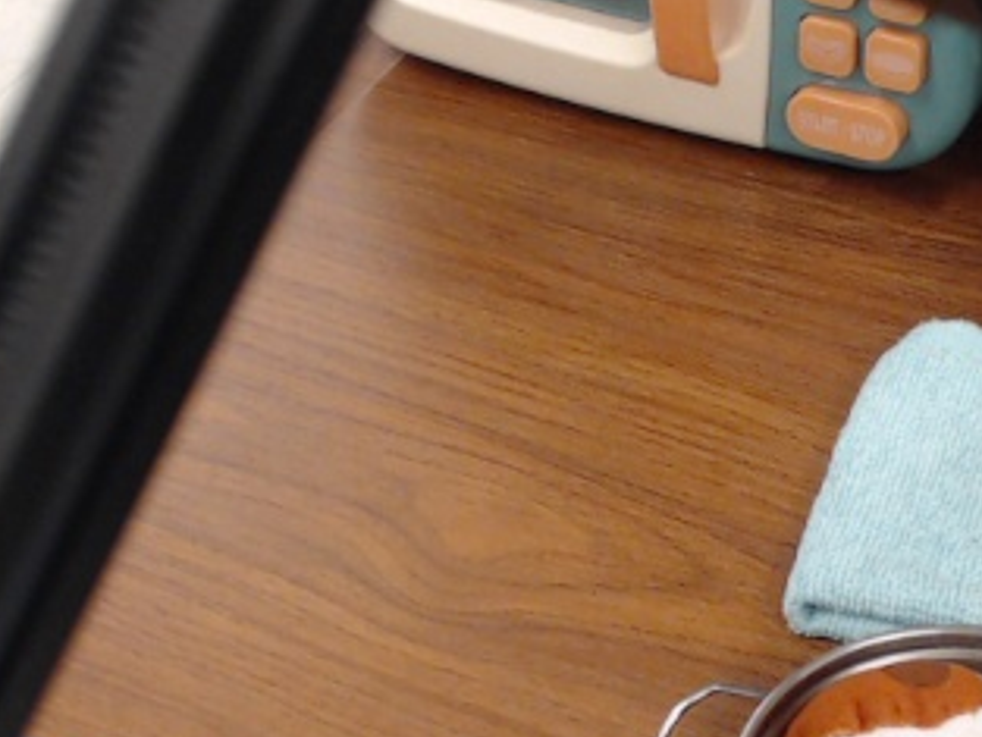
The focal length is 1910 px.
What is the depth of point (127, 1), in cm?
18.2
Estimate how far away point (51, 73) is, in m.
0.185
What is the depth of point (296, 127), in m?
0.192
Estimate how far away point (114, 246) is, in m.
0.180
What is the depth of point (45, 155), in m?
0.184
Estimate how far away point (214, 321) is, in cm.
19.4
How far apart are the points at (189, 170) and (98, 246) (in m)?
0.012
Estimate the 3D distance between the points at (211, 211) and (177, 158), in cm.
0.8
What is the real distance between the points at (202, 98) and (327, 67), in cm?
1.6
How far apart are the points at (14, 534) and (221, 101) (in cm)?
4.6
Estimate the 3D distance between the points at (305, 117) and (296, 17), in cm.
1.1
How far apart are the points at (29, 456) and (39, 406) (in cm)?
0.5
